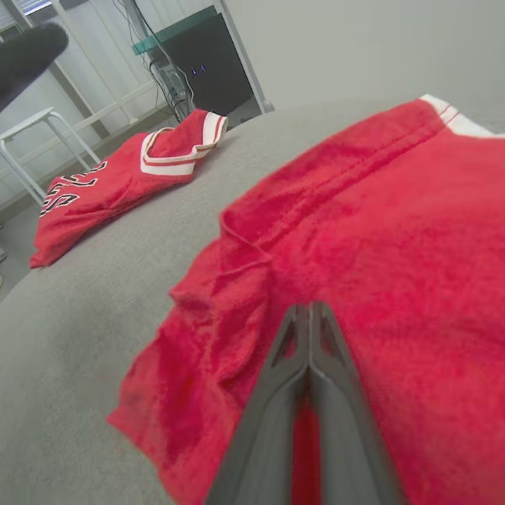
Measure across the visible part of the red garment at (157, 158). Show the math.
Physical size ≈ 24.3 cm
Opposite edges: (37, 230), (225, 118)
Size in pixels = √((225 - 37)² + (230 - 118)²) = 219 px
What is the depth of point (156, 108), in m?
2.349
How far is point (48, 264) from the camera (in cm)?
36.5
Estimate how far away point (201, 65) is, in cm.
189.4
